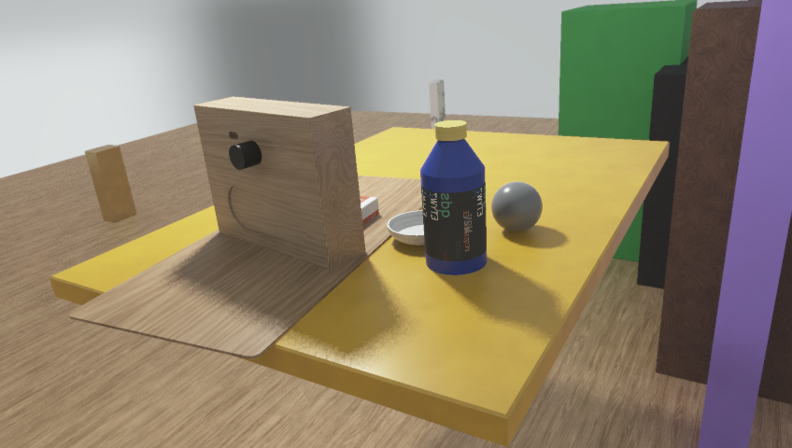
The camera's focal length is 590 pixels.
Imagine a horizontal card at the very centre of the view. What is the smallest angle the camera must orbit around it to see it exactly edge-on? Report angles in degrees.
22
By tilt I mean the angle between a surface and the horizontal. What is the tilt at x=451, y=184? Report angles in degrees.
90
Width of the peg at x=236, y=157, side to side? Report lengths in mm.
27
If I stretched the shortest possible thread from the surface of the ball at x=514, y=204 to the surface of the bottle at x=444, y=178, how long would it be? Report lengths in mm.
44
